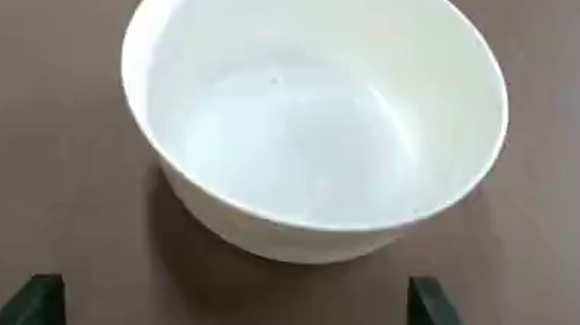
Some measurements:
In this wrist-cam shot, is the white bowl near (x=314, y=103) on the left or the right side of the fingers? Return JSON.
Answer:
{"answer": "right"}
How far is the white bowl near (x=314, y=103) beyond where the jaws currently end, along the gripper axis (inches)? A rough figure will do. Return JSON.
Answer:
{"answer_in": 3}
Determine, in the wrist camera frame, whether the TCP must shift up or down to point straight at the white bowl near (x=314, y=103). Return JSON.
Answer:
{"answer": "up"}
